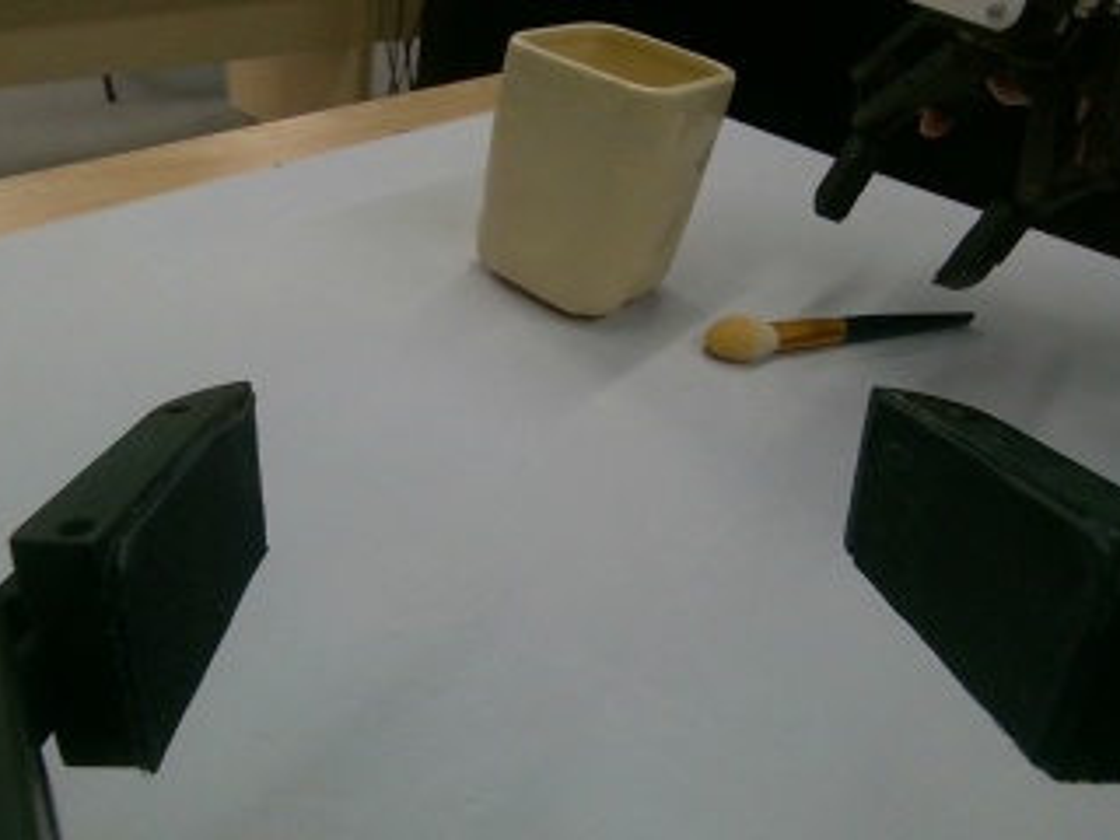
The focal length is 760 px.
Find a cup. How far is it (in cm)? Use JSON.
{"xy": [610, 110], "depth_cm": 30.1}
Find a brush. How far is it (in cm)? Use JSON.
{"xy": [743, 341], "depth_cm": 35.7}
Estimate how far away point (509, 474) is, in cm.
28.1
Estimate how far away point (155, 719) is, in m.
0.072
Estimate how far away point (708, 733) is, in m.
0.213
